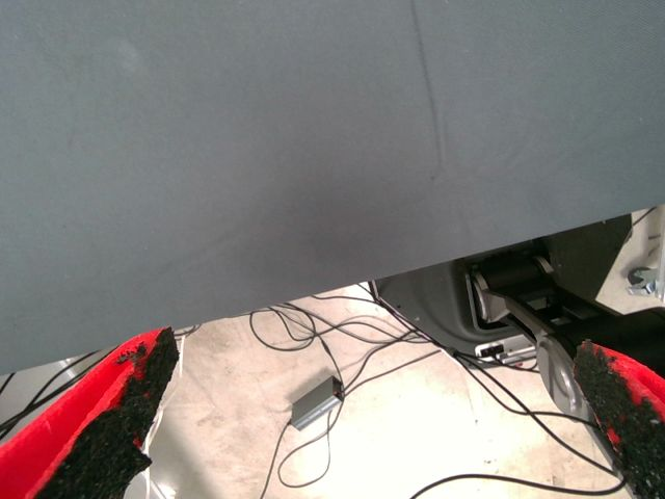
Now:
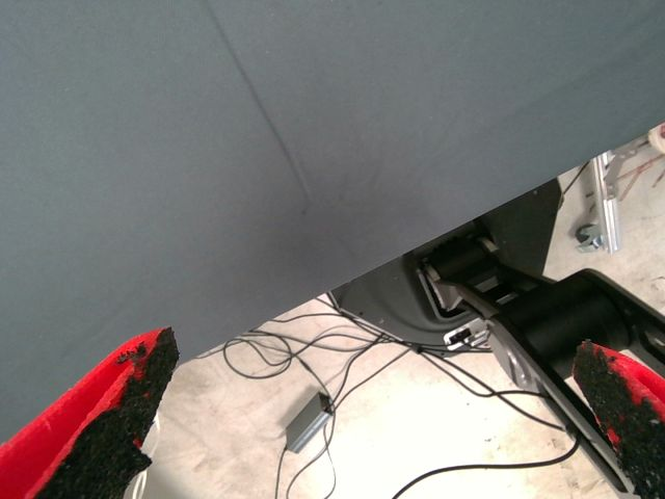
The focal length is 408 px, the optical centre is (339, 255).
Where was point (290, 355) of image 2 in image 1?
[313, 333]
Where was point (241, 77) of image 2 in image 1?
[412, 26]
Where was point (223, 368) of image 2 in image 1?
[247, 332]
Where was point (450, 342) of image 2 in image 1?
[480, 355]
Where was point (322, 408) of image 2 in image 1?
[333, 392]
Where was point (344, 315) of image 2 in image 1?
[382, 305]
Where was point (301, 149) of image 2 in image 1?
[449, 113]
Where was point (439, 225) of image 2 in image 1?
[559, 220]
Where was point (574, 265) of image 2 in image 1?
[620, 305]
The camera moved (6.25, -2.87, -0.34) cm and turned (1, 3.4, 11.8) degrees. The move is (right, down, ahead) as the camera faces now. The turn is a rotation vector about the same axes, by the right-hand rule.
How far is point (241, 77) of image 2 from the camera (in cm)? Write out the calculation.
In image 1: (412, 26)
Lens distortion: small
Without the rotation = (412, 26) rotated by (-1, -3.4, -11.8) degrees = (340, 29)
Disparity in x = 340 - 241 = 99 px
Pixels from centre = 340 - 339 = 1 px
Depth = (focal length * move right - pixels from centre * move ahead) / disparity = (408 * 6.25 - 1 * (-0.34)) / 99 = (2550 - (-0.34)) / 99 = 2550.34 / 99 = 25.8 cm
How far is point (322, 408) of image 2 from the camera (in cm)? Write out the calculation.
In image 1: (333, 392)
Lens distortion: small
Without the rotation = (333, 392) rotated by (-1, -3.4, -11.8) degrees = (338, 401)
Disparity in x = 338 - 322 = 16 px
Pixels from centre = 338 - 339 = -1 px
Depth = (focal length * move right - pixels from centre * move ahead) / disparity = (408 * 6.25 - (-1) * (-0.34)) / 16 = (2550 - 0.34) / 16 = 2549.66 / 16 = 159.4 cm
